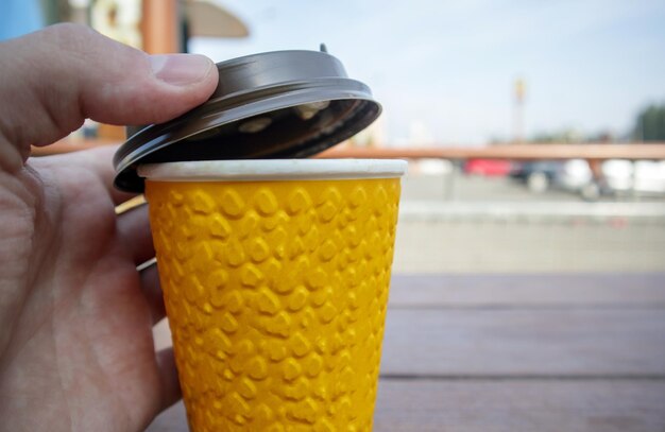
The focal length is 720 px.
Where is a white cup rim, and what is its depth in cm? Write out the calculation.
Pixel: (272, 170)
Opposite edges: (138, 172), (406, 168)
Size in pixels = sqrt((406 - 138)^2 + (172 - 168)^2) = 268 px
True size: about 7.8 cm
Distance = focal length * true size / size in pixels = 720 * 7.8 / 268 = 21.0 cm
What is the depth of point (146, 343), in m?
0.284
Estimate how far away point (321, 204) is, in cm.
21.5
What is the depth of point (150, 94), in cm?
21.9
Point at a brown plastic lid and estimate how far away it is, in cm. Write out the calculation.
Pixel: (256, 116)
Opposite edges: (114, 158), (367, 86)
Size in pixels = sqrt((367 - 114)^2 + (158 - 86)^2) = 263 px
True size: about 8.2 cm
Distance = focal length * true size / size in pixels = 720 * 8.2 / 263 = 22.4 cm
